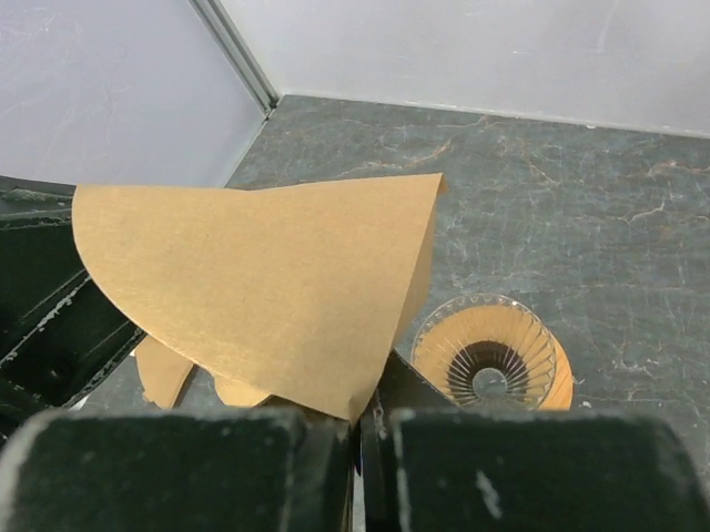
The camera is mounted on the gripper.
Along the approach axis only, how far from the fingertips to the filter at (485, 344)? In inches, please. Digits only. 4.3
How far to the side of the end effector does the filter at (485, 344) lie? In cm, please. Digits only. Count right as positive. 9.8
